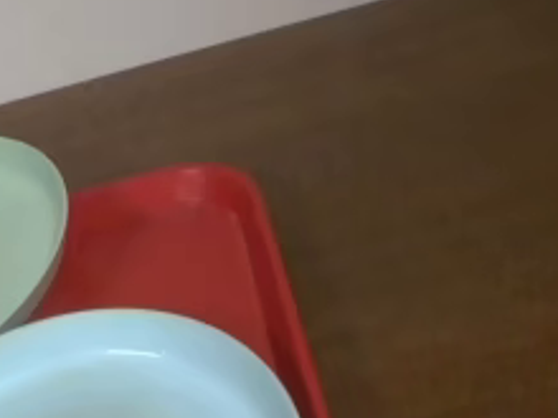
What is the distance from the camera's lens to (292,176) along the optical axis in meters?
0.457

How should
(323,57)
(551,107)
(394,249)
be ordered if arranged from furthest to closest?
(323,57), (551,107), (394,249)

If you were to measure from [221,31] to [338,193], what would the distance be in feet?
0.773

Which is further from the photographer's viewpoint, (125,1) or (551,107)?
(125,1)

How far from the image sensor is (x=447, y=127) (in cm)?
46.8

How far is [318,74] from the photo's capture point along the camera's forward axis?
0.552 meters

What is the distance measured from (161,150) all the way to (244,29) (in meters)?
0.159

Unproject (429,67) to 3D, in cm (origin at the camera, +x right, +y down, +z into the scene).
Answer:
(9.2, -9.0, 52.7)

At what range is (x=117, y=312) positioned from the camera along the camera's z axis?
1.148 feet

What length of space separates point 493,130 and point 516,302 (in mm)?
133

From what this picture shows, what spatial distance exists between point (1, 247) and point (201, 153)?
13.3 cm

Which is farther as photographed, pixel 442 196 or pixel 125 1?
pixel 125 1

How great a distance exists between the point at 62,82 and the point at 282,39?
17.3cm

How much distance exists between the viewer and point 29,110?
1.971 ft

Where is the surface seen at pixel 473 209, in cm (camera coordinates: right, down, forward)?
(8.9, -0.1, 40.6)

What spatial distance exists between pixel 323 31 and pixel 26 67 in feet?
0.741

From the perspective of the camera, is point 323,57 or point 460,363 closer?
point 460,363

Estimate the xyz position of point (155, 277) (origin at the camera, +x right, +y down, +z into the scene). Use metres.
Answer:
(-0.061, 0.033, 0.405)

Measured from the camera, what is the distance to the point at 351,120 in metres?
0.494

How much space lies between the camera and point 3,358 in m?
0.349

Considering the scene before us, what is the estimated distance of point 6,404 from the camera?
1.118 feet

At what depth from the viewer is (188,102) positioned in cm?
55.5

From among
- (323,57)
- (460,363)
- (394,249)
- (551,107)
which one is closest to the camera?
(460,363)
